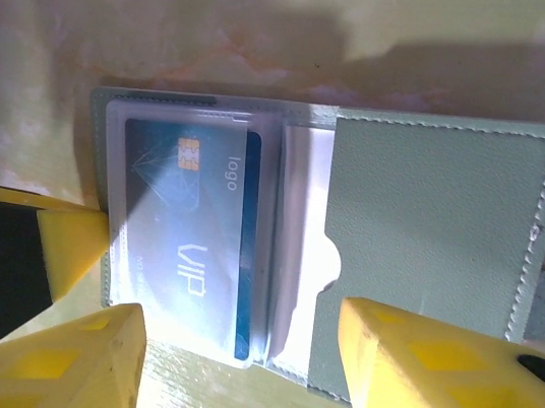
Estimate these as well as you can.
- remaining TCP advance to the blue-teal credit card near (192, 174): 0.06 metres
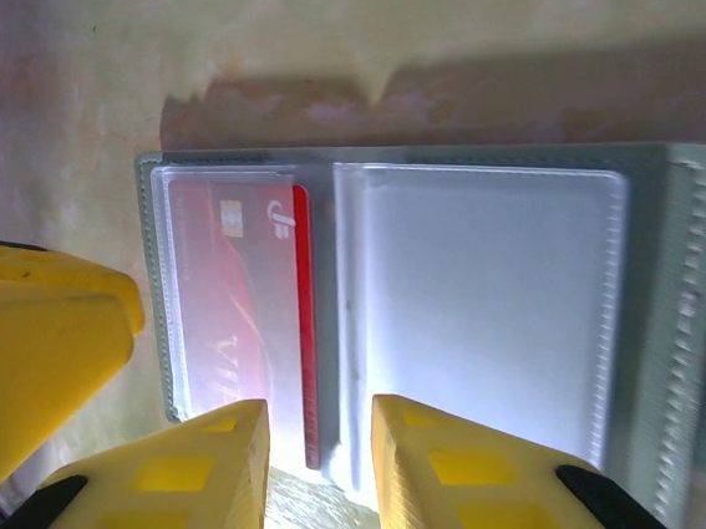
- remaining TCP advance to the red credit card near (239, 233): 0.06 metres
